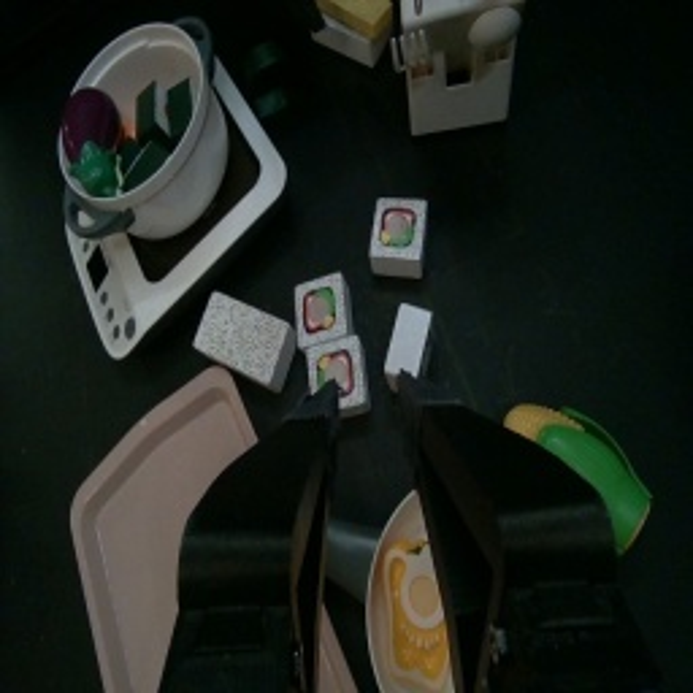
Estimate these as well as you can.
Between the sushi at pixel x=347, y=25 and the knife block at pixel x=450, y=74, the one more in the foreground is the knife block.
The surface at x=217, y=426 lies at roughly 31.7 cm from the camera.
As far as I can tell, the surface at x=163, y=583 is 29.4 cm from the camera.
